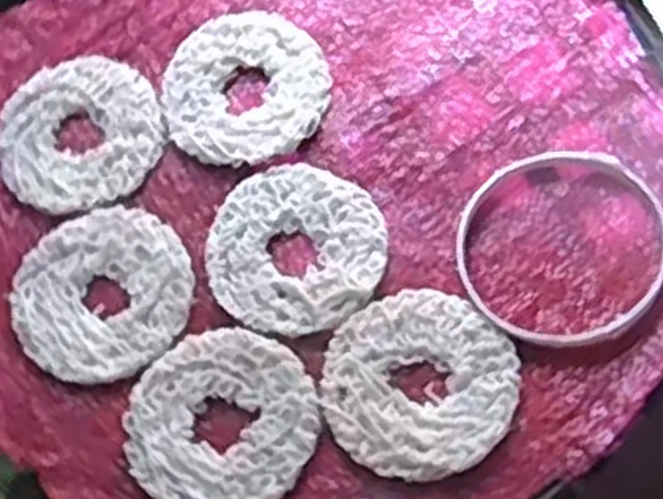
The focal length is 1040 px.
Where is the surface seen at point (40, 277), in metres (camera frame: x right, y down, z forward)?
(-0.133, 0.012, 0.482)

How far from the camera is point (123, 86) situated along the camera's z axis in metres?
0.51

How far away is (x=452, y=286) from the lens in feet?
1.49

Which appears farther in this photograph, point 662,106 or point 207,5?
point 207,5

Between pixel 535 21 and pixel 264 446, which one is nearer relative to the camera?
pixel 264 446

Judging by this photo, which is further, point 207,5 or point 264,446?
point 207,5

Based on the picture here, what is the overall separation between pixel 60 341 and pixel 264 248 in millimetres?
99

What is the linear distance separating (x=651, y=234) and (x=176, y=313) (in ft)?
0.69

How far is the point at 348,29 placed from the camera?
508 mm

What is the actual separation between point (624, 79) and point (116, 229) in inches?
9.61

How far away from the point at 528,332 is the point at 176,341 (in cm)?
15.5

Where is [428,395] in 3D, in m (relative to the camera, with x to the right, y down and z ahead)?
(0.041, 0.062, 0.441)

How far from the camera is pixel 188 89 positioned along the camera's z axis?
50.5cm

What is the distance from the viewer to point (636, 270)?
440mm

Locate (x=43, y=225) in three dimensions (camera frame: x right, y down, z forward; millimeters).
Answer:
(-137, -12, 498)

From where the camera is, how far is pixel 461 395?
43.2 centimetres

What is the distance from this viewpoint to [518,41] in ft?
1.61

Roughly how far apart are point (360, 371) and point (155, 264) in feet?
0.36

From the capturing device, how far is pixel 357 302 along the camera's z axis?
454mm

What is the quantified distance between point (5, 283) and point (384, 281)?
17.8cm

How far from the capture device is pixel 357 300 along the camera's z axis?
1.491 feet
